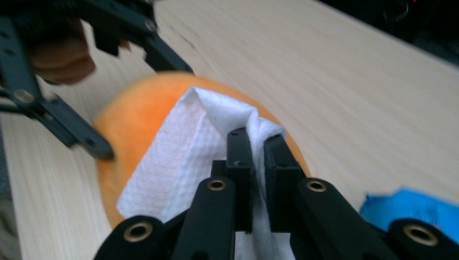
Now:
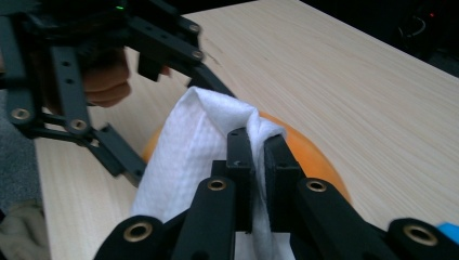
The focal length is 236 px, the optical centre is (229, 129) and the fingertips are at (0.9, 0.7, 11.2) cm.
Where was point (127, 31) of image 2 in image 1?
[73, 1]
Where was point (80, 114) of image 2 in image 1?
[25, 86]
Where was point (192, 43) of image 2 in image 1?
[147, 15]
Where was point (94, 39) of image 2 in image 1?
[37, 10]
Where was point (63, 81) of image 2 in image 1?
[3, 53]
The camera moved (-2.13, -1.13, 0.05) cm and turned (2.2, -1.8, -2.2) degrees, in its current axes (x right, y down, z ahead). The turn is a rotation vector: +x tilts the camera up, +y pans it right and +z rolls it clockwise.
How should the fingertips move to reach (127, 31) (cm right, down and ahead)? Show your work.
Same point in image 1: (73, 1)
Lens distortion: small
Corrected for the turn = (73, 1) rotated by (-2.2, 1.8, 2.2) degrees = (91, 9)
Parallax in x = 91 - 127 = -36 px
Pixels from centre = 91 - 229 = -138 px
Depth = (focal length * move right - pixels from centre * move ahead) / parallax = (236 * (-2.13) - (-138) * 0.05) / (-36) = (-502.68 - (-6.9)) / (-36) = -495.78 / (-36) = 13.8 cm
Right of the camera = (x - centre x) * depth / focal length = (127 - 229) * 13.8 / 236 = -6.0 cm
Down from the camera = (y - centre y) * depth / focal length = (31 - 129) * 13.8 / 236 = -5.7 cm
From the fingertips = (right, down, depth) - fingertips = (-6.0, -5.7, 13.8) - (0.9, 0.7, 11.2) = (-6.9, -6.4, 2.6) cm
Between the fingers? no
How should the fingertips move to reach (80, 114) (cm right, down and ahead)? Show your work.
Same point in image 1: (25, 86)
Lens distortion: small
Corrected for the turn = (25, 86) rotated by (-2.2, 1.8, 2.2) degrees = (40, 89)
Parallax in x = 40 - 80 = -40 px
Pixels from centre = 40 - 229 = -189 px
Depth = (focal length * move right - pixels from centre * move ahead) / parallax = (236 * (-2.13) - (-189) * 0.05) / (-40) = (-502.68 - (-9.45)) / (-40) = -493.23 / (-40) = 12.3 cm
Right of the camera = (x - centre x) * depth / focal length = (80 - 229) * 12.3 / 236 = -7.8 cm
Down from the camera = (y - centre y) * depth / focal length = (114 - 129) * 12.3 / 236 = -0.8 cm
From the fingertips = (right, down, depth) - fingertips = (-7.8, -0.8, 12.3) - (0.9, 0.7, 11.2) = (-8.7, -1.5, 1.1) cm
Between the fingers? no
